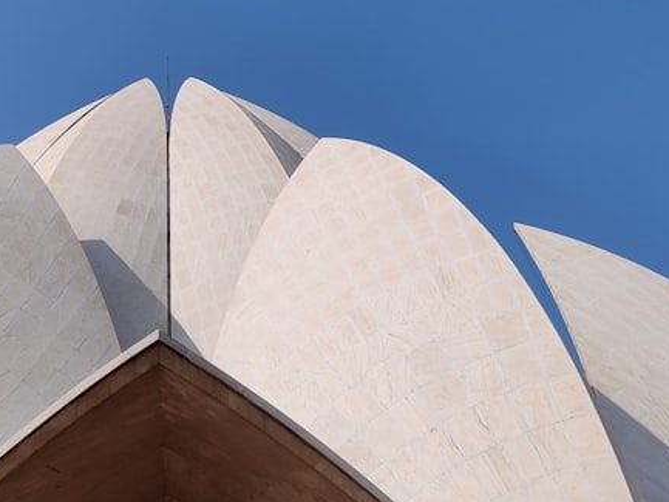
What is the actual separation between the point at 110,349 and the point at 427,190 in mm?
4682

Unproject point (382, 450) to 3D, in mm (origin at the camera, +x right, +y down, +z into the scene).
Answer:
(505, 2188, 13434)

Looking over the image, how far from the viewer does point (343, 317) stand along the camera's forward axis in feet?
47.7

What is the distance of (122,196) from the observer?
19362mm

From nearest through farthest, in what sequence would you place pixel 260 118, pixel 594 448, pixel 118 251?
1. pixel 594 448
2. pixel 118 251
3. pixel 260 118

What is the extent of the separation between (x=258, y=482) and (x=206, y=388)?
5.81 feet

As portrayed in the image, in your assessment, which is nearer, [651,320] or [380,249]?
[380,249]

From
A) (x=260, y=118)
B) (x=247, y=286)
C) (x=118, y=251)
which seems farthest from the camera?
(x=260, y=118)

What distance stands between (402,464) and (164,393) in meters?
3.63

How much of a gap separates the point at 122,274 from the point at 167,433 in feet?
23.8

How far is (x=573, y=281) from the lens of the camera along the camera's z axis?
58.3 ft

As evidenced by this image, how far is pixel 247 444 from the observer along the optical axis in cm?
1114

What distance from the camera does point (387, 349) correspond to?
1400 cm

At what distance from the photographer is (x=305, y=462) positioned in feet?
35.8

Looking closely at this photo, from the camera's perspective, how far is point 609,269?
1840 centimetres

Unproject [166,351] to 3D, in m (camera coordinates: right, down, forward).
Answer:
(-1.43, 0.86, 10.11)

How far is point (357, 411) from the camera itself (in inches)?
546

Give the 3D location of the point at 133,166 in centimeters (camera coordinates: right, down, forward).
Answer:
(-342, -144, 2012)

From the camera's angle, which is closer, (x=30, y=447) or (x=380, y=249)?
(x=30, y=447)

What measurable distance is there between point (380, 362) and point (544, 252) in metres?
5.25

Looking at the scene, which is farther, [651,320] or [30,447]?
[651,320]

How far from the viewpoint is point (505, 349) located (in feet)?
43.6

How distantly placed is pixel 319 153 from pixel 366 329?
118 inches
